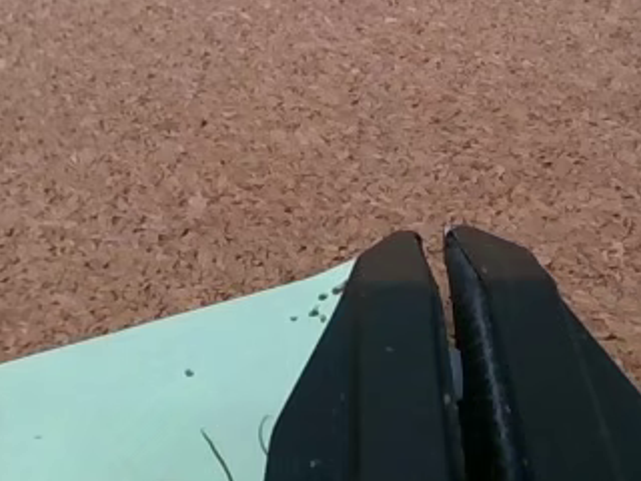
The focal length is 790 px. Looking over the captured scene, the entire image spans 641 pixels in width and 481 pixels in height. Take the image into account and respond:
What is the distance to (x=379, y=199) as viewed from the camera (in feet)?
0.415

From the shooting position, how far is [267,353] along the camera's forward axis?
10.8 centimetres

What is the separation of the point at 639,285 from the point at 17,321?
8.9 cm

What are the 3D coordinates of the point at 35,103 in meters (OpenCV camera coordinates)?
(-0.054, -0.026, 0.149)

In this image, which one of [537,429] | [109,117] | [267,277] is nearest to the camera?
[537,429]

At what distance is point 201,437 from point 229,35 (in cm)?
9.0

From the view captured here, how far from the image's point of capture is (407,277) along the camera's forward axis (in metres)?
0.083

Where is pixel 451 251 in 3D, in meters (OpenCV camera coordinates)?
(0.016, 0.001, 0.098)

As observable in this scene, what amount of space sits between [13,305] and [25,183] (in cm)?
2.6

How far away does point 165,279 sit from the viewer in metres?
0.119

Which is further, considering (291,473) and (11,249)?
(11,249)

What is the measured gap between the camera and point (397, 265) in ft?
0.287

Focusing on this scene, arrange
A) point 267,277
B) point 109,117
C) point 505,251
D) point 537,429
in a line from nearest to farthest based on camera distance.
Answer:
1. point 537,429
2. point 505,251
3. point 267,277
4. point 109,117

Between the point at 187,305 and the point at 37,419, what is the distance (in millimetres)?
25

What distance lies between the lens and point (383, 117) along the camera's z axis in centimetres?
14.0

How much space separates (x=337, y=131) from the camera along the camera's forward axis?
0.138 metres

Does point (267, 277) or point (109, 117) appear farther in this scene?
point (109, 117)

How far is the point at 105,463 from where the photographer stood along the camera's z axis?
0.099 meters

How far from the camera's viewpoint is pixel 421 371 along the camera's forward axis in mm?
69

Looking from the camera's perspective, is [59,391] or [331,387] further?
[59,391]

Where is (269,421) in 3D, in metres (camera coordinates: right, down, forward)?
(-0.006, 0.023, 0.101)

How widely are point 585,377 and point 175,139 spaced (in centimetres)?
9.1

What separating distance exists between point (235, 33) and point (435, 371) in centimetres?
11.0
